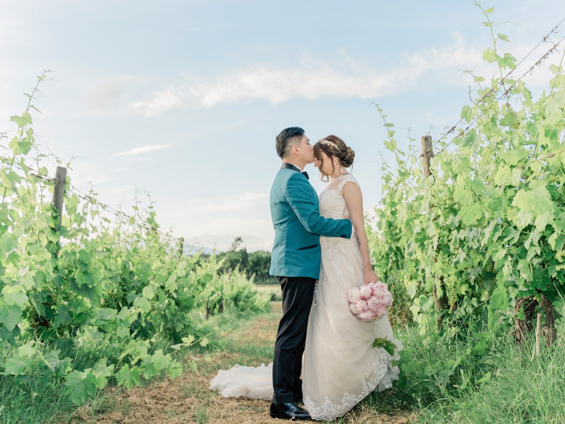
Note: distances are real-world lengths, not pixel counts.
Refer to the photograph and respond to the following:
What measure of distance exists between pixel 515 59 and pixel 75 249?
13.8ft

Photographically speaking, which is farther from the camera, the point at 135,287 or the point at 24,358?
the point at 135,287

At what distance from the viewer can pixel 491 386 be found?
2.98m

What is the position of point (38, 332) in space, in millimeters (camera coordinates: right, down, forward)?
(-2368, 1169, 4487)

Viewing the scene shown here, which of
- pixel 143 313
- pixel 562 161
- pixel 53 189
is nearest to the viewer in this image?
pixel 562 161

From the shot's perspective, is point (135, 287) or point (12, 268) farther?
point (135, 287)

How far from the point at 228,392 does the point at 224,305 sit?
35.4 ft

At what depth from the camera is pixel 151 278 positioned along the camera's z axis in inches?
266

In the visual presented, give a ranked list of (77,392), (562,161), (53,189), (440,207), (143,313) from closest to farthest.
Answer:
(562,161), (77,392), (440,207), (53,189), (143,313)

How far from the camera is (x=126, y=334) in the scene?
4.50 m

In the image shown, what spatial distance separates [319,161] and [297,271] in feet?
3.11

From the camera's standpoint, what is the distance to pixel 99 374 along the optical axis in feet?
11.5

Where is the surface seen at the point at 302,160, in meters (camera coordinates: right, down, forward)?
(0.17, -0.42, 3.70)

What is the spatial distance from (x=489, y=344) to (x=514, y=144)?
161cm

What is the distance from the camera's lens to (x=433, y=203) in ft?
13.7

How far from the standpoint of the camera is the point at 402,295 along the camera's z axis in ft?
20.0

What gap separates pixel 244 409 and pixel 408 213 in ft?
8.40

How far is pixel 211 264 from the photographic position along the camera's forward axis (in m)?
9.47

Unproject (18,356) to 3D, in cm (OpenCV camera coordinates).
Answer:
(-196, 107, 343)

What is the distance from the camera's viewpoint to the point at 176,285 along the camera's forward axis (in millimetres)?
6689

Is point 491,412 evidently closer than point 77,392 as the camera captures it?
Yes

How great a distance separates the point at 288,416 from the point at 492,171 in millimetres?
2394

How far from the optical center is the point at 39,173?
4483mm
